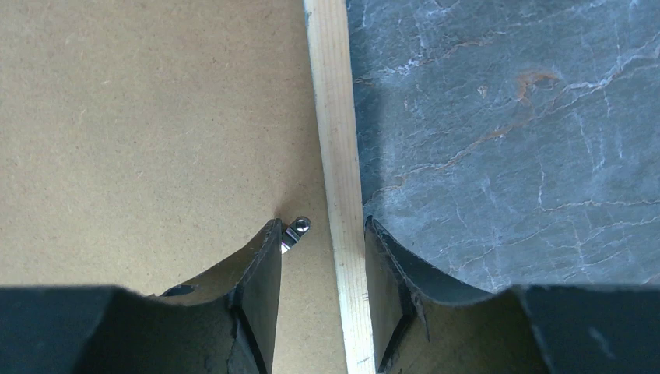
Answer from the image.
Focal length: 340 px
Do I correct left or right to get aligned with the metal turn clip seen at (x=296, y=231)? Should be left.
